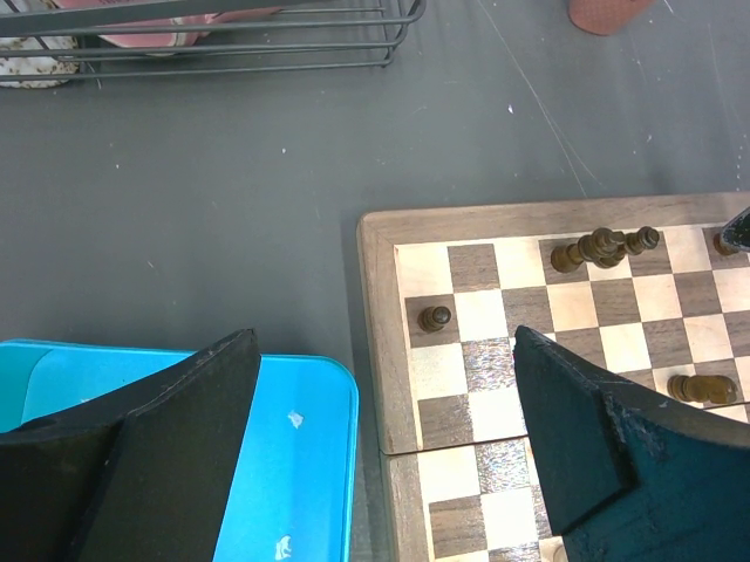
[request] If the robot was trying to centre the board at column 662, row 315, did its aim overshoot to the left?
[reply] Yes
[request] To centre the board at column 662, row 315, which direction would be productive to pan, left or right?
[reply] Right
